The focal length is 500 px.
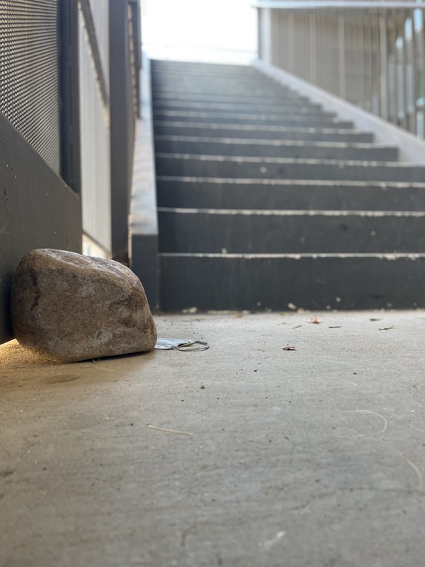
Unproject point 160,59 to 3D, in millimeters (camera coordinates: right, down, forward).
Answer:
(-741, -3179, 7105)

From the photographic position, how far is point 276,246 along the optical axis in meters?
2.85

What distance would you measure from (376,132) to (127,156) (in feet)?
8.38

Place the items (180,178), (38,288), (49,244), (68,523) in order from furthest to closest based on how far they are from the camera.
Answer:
(180,178)
(49,244)
(38,288)
(68,523)

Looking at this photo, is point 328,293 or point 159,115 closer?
point 328,293

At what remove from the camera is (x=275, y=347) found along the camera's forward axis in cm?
149

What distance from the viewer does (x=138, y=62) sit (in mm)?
4730

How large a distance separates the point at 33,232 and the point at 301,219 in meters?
1.76

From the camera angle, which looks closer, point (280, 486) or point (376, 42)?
point (280, 486)

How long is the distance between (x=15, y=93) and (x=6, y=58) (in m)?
0.09

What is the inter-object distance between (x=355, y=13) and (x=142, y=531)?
8345mm

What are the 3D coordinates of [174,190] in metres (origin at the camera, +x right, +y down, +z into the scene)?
(-0.24, -0.60, 3.21)

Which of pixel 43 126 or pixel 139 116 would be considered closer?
pixel 43 126

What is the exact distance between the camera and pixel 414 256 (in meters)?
2.56

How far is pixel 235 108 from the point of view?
5223 millimetres

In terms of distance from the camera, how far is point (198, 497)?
2.15 feet

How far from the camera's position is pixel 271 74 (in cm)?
733

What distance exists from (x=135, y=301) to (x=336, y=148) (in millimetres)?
3158

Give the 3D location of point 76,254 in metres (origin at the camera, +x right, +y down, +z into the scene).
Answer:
(-0.38, -0.08, 1.39)

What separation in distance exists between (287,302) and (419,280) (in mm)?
697

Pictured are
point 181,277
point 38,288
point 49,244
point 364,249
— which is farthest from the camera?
point 364,249

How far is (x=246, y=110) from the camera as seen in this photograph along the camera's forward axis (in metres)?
5.20

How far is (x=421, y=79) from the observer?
593 cm
